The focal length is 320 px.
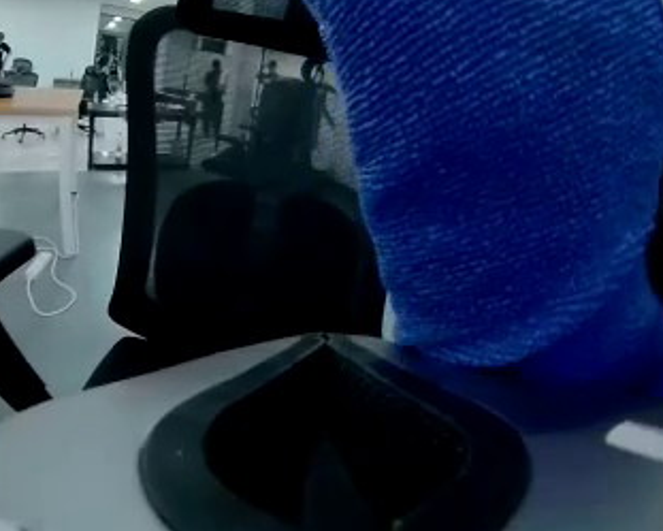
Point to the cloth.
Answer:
(510,135)

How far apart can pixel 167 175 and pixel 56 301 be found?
1.240 metres

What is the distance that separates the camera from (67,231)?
1.348m

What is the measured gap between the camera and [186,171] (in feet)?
1.430

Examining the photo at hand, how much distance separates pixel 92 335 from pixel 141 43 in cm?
118.1

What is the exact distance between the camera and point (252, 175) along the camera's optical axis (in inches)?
17.99

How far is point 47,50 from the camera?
313.6 cm

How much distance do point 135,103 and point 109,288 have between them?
4.216 ft

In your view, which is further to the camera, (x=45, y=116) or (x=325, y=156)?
(x=45, y=116)

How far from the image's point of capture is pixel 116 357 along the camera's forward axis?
497 mm

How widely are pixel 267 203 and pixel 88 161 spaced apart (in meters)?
2.963

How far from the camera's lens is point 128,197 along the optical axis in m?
0.425

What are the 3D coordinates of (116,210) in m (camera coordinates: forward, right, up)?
(2.016, -1.537, 0.328)

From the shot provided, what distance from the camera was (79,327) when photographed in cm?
112.8

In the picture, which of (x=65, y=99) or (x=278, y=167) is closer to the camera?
(x=278, y=167)

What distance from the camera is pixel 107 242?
166.9cm

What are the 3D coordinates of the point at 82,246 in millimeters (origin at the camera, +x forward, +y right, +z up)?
(1560, -1403, 39)

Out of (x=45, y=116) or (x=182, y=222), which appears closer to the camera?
(x=182, y=222)
